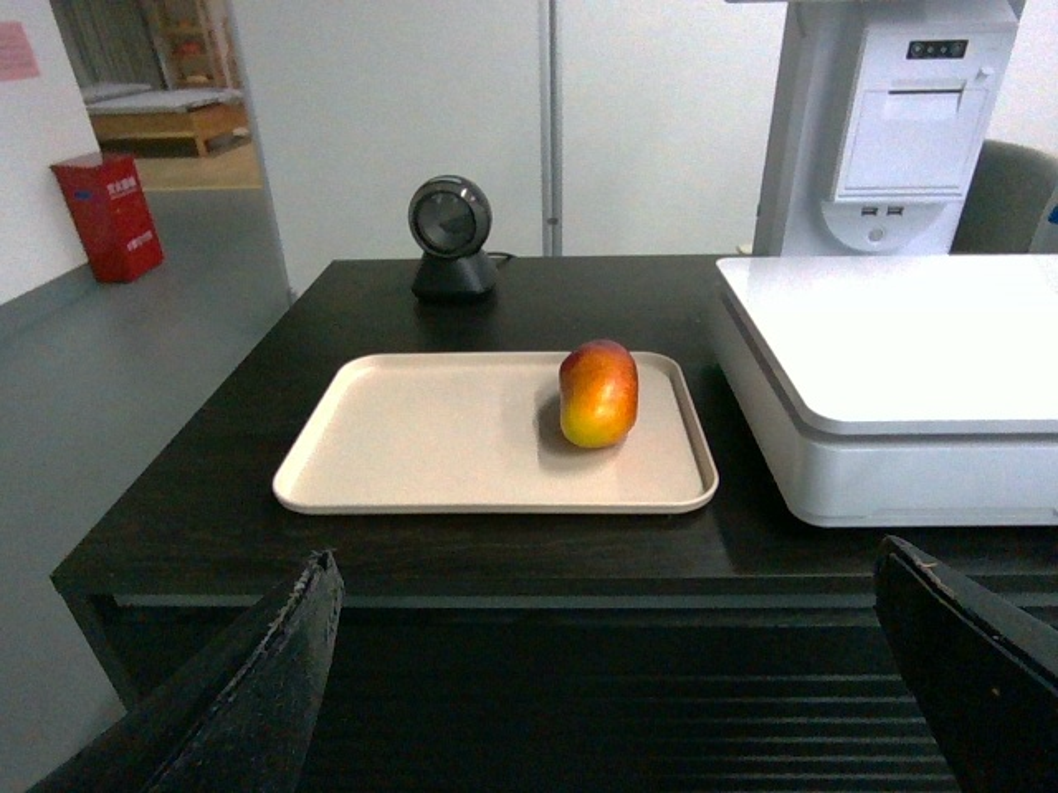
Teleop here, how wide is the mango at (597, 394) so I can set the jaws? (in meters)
Looks like 0.058m.
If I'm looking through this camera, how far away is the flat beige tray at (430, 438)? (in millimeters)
Maybe 511mm.
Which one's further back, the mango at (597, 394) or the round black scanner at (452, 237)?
The round black scanner, it's more distant.
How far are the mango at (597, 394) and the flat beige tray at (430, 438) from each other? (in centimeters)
Around 13.5cm, point to point.
